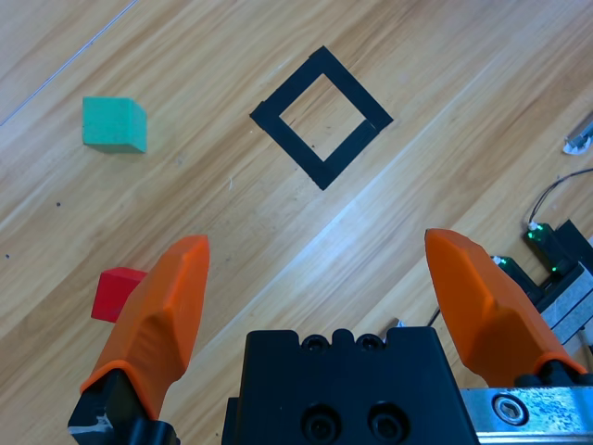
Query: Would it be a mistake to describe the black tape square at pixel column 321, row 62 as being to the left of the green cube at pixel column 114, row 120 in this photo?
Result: yes
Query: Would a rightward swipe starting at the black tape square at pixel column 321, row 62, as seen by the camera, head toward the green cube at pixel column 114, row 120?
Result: no
